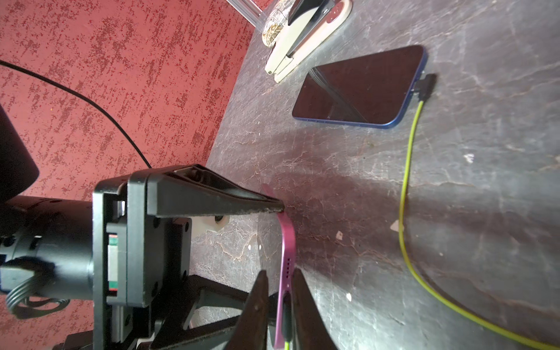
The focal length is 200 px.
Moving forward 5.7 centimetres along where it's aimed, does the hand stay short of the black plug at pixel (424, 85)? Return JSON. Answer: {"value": true}
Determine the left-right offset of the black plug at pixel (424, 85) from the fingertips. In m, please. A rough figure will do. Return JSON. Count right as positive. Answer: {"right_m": 0.11}
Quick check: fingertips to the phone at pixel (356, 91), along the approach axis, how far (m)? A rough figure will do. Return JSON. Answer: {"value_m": 0.15}
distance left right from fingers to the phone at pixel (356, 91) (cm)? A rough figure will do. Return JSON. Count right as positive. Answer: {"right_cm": 8}
